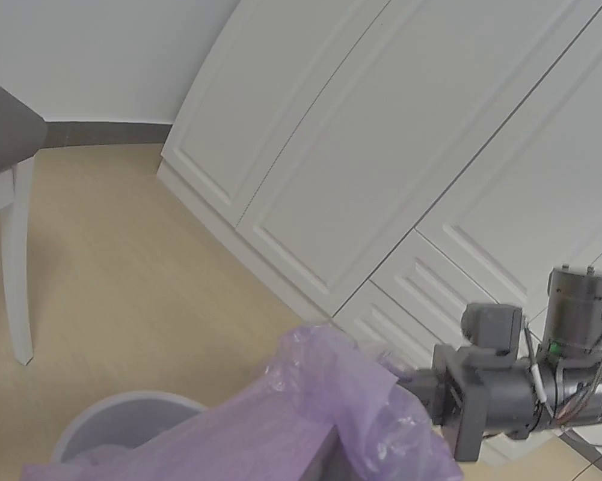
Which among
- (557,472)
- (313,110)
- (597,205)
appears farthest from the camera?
(557,472)

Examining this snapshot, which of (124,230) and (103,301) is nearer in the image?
(103,301)

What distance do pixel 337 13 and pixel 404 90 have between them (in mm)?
272

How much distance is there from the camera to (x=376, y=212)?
0.758 m

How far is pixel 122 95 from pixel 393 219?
0.973 meters

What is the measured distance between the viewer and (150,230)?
892 mm

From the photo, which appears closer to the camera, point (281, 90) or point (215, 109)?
point (281, 90)

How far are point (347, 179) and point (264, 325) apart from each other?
1.479 ft

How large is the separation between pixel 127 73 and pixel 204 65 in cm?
27.6

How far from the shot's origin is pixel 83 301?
617mm

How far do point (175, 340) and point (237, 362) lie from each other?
15.0 cm

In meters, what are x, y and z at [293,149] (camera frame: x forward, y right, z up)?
(0.823, -0.025, 0.241)

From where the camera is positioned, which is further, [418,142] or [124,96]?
[124,96]

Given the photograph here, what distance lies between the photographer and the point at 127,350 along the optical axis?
0.593 meters

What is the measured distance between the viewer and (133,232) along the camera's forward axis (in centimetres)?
84.8

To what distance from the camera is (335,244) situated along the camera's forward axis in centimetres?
83.0

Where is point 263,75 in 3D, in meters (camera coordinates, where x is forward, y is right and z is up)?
(0.813, -0.115, 0.450)

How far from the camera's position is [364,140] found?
731 millimetres

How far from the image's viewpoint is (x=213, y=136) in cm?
93.3

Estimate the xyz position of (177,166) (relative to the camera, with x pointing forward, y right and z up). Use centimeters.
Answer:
(102.4, -41.6, 24.2)

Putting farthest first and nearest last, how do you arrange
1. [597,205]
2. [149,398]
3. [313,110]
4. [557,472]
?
[557,472]
[313,110]
[597,205]
[149,398]

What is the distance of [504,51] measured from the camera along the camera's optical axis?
53.2 centimetres

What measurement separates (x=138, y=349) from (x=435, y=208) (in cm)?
72.3
